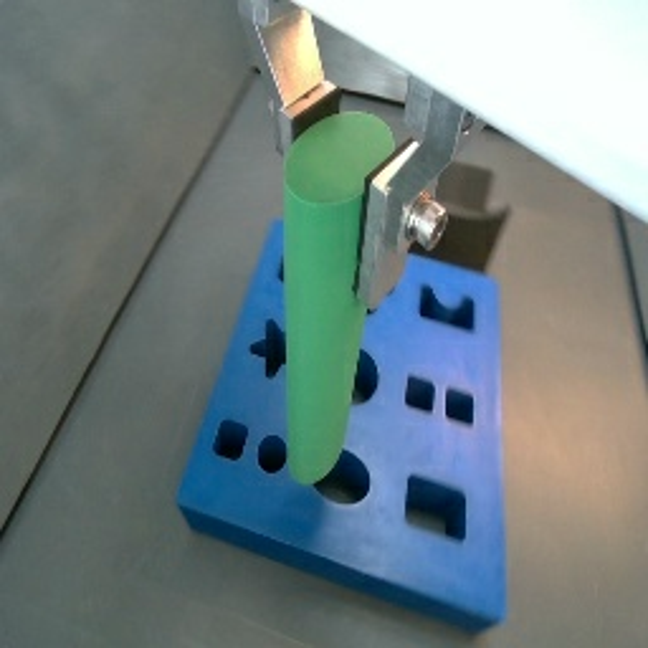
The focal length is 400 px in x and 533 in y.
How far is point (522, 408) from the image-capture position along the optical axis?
0.38 m

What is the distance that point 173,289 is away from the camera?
431mm

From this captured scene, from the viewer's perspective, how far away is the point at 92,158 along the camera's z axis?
40.8 centimetres

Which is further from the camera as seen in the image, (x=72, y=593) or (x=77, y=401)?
(x=77, y=401)

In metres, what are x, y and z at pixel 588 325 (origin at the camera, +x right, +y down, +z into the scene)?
(0.297, -0.001, 0.428)

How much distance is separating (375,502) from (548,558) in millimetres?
156

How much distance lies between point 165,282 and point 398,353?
0.852 ft

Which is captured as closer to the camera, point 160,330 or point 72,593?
point 72,593

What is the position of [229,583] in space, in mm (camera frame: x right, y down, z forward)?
(-67, 148, 302)

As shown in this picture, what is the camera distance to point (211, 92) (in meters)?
0.56

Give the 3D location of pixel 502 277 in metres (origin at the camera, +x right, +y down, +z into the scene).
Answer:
(0.215, -0.043, 0.456)

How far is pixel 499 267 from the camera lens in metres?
0.46

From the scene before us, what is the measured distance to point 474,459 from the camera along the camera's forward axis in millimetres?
302

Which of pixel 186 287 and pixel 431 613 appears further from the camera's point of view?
pixel 186 287

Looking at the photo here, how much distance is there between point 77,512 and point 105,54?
0.36 meters

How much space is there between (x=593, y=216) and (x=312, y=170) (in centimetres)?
53.5

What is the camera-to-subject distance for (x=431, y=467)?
29.8 centimetres

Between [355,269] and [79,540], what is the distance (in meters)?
0.30

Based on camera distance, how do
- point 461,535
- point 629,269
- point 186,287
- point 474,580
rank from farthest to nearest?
point 629,269 → point 186,287 → point 461,535 → point 474,580

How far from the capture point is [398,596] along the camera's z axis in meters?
0.28

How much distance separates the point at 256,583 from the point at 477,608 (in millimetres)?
158

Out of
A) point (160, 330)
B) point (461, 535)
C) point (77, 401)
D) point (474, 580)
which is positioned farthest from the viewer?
point (160, 330)

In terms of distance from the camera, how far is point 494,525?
28.0cm
